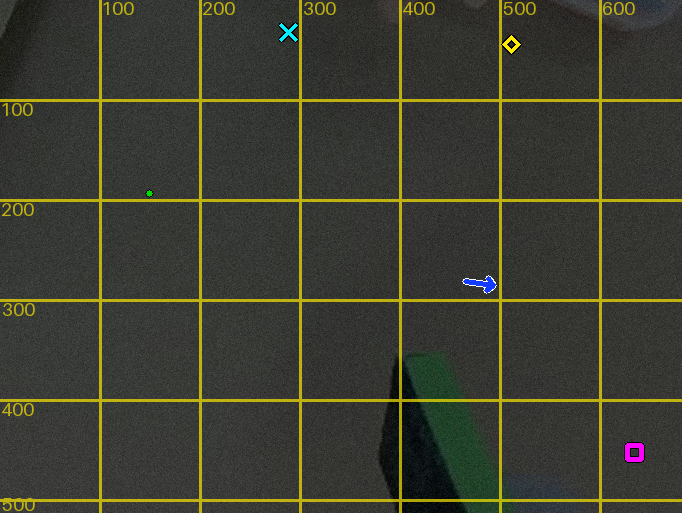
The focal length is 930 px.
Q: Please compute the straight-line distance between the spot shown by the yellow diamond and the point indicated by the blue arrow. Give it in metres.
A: 0.099 m
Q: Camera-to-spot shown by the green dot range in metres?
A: 0.362 m
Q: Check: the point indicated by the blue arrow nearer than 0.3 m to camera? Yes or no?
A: no
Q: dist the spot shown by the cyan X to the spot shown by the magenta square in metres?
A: 0.238 m
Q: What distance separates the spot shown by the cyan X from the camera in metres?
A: 0.362 m
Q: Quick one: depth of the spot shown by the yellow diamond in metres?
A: 0.374 m
